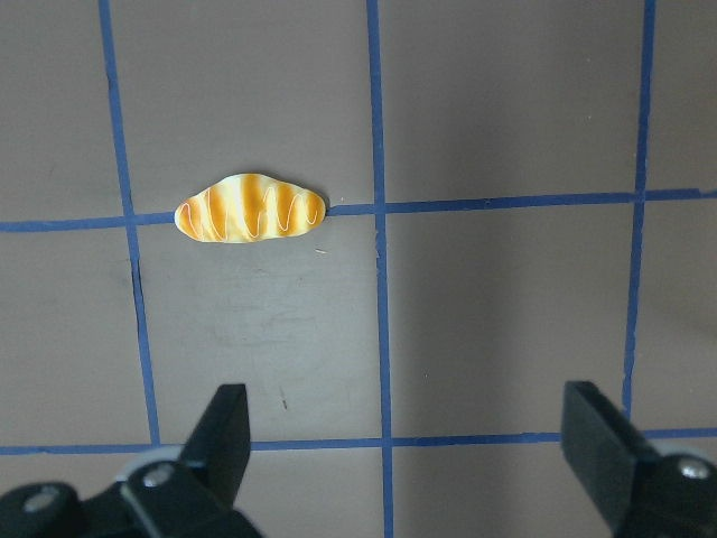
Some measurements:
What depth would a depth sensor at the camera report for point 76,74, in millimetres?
471mm

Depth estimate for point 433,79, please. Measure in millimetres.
463mm

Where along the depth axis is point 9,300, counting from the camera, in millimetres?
514mm

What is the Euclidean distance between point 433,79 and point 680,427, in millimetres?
417mm

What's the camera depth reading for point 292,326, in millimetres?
511mm

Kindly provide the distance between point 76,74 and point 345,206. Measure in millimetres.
269mm

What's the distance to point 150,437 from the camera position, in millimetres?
539mm

